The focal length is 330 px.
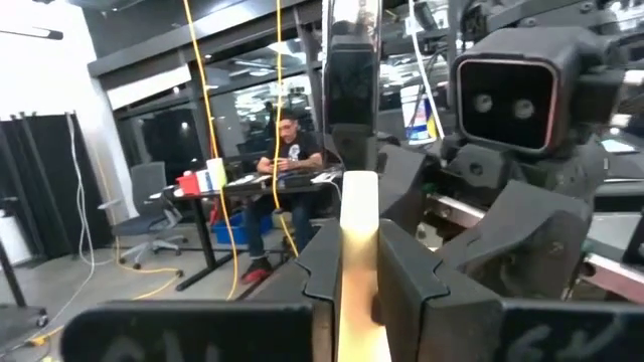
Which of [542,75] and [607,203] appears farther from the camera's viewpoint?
[607,203]

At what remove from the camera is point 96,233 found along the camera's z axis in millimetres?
3735

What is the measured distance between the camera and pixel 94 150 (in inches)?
151.51

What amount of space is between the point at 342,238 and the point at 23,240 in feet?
15.385

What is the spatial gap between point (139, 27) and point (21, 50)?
3.866ft

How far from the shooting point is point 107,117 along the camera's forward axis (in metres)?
4.033

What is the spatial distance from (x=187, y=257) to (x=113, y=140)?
6.856ft

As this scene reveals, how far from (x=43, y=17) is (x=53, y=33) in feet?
1.295

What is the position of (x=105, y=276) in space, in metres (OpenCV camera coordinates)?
(-2.072, 0.868, 3.037)

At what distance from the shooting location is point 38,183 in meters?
3.393

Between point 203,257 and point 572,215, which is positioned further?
point 203,257

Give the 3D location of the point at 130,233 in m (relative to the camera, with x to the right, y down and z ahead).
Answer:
(-1.968, 0.503, 3.266)

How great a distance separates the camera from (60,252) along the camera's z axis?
362.9 centimetres

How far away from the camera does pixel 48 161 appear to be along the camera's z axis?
3.428 metres

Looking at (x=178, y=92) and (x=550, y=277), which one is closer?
(x=550, y=277)

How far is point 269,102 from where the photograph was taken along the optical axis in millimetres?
3654

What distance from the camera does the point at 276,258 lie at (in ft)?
8.705

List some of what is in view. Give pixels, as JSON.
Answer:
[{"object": "person", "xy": [293, 155]}]
